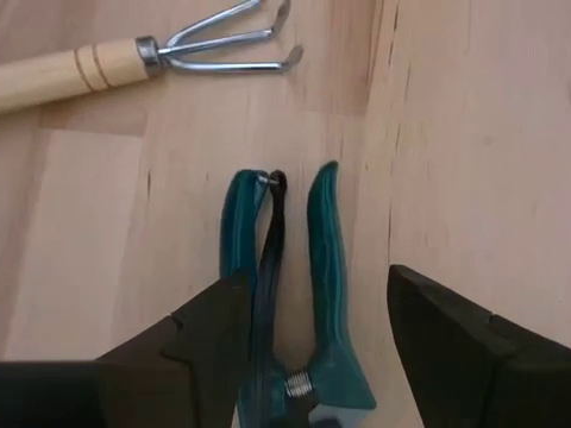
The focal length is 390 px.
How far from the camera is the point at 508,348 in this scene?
2.44 inches

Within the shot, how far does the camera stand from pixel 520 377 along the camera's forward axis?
0.055 meters

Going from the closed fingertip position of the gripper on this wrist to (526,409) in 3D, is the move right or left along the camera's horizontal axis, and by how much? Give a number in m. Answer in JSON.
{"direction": "right", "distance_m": 0.024}

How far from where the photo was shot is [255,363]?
0.137m

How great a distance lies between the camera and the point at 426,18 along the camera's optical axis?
170 mm

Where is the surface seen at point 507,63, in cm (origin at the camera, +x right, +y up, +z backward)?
(9.7, 6.6, -16.7)

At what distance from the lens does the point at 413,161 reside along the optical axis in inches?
6.33

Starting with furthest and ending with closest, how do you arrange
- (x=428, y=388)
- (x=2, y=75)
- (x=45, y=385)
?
1. (x=2, y=75)
2. (x=428, y=388)
3. (x=45, y=385)

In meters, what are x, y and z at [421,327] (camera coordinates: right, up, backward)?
(0.030, -0.025, -0.085)

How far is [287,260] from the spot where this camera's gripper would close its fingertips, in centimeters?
4.7

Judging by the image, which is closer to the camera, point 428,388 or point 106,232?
point 428,388

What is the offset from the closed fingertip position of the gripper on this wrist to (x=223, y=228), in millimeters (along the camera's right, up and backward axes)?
(-34, 14, -35)

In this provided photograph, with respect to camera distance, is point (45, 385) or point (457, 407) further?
point (457, 407)

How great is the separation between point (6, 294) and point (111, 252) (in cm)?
4.5

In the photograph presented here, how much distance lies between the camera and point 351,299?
15.3cm

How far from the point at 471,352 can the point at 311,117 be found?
0.391 ft

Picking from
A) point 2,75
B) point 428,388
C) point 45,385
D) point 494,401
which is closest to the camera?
point 45,385

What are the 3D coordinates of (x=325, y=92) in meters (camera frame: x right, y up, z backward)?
(0.017, 0.052, -0.165)

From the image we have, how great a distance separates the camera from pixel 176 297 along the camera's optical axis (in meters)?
0.154

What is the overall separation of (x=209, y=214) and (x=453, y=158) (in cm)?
10.4

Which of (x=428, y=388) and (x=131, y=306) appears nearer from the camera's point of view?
(x=428, y=388)

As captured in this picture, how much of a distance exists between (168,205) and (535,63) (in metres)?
0.170

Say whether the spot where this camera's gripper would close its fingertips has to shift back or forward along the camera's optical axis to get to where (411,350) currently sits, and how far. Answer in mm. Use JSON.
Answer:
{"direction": "back", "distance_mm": 19}

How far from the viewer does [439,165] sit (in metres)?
0.161

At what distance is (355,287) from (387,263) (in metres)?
0.016

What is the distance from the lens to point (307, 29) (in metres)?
0.170

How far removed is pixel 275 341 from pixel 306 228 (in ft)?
0.150
